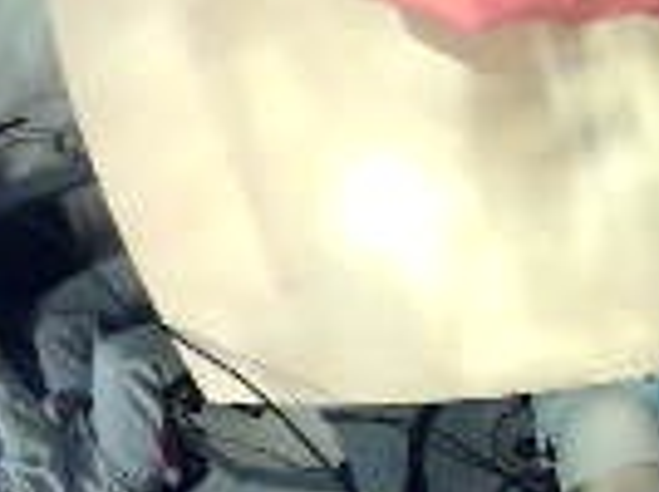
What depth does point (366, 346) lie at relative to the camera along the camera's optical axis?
309 millimetres

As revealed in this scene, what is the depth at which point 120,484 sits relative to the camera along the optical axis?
2.874 ft

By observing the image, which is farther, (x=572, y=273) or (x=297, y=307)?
(x=297, y=307)

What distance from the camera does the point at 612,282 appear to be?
21.3cm

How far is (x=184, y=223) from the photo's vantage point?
335 millimetres

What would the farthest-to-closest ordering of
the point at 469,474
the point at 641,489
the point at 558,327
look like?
the point at 469,474, the point at 558,327, the point at 641,489

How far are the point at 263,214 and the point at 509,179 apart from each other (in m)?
0.187

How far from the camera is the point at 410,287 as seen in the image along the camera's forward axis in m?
0.272

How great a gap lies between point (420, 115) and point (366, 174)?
0.055 metres

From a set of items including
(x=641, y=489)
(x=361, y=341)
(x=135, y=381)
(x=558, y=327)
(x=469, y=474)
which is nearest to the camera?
(x=641, y=489)

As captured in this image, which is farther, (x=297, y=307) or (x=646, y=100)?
(x=297, y=307)

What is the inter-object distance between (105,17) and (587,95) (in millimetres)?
403

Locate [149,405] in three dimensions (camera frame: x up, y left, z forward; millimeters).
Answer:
(-429, 493, 899)

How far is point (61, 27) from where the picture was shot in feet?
1.021

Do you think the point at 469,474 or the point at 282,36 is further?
the point at 469,474

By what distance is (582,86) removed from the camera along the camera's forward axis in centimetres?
18.1

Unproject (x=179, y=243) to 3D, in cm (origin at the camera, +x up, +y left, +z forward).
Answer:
(0.3, 14.6, 34.6)

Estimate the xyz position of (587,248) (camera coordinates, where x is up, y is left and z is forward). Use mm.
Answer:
(-1, -173, 213)

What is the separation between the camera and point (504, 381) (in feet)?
0.892

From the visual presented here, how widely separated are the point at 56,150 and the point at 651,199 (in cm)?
205.1

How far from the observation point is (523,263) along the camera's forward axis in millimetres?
233

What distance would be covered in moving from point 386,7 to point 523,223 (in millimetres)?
167

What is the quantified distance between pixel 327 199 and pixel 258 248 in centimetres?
8.0
